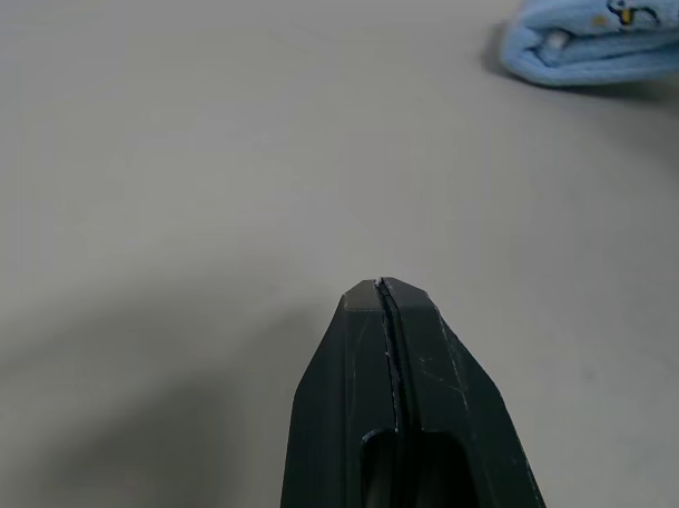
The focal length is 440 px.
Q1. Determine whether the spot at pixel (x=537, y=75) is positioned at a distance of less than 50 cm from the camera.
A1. yes

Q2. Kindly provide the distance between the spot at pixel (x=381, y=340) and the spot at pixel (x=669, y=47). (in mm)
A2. 289 mm

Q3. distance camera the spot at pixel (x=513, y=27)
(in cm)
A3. 27.1 cm

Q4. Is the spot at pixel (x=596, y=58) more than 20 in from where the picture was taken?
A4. no

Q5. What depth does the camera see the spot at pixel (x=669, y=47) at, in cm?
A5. 25.0 cm

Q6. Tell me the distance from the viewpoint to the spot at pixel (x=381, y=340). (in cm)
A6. 7.0 cm

